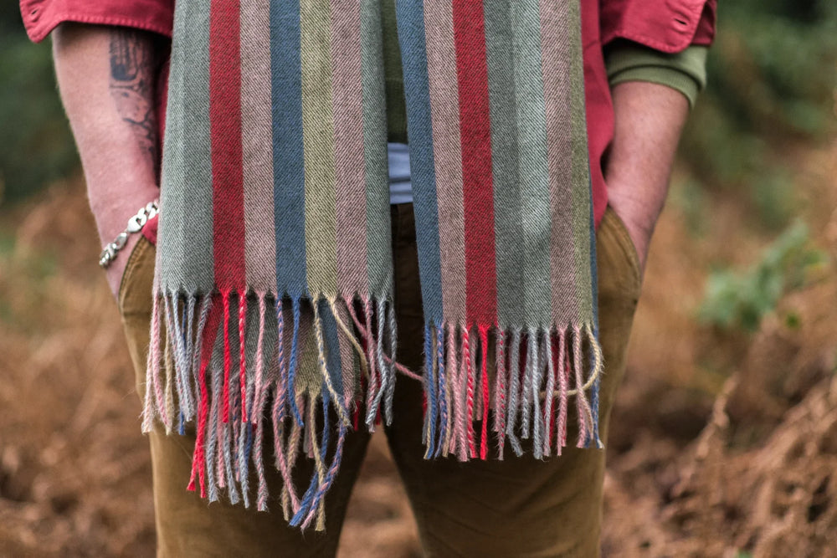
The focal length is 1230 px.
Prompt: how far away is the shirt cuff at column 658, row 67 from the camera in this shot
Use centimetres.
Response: 106.3

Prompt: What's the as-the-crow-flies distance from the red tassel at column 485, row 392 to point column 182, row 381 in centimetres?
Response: 23.4

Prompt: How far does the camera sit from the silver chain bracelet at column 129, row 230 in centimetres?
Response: 98.4

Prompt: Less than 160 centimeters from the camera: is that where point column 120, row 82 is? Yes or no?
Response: Yes.

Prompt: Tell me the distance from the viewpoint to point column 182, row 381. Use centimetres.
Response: 94.5

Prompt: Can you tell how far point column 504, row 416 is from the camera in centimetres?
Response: 96.5

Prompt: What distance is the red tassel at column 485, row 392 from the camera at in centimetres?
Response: 95.6

